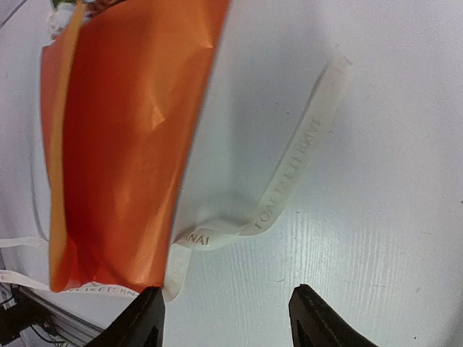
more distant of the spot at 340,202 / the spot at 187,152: spot at 187,152
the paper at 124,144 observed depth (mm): 227
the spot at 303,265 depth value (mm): 223
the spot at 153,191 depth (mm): 234
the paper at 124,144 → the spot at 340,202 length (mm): 209
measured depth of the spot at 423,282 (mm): 182
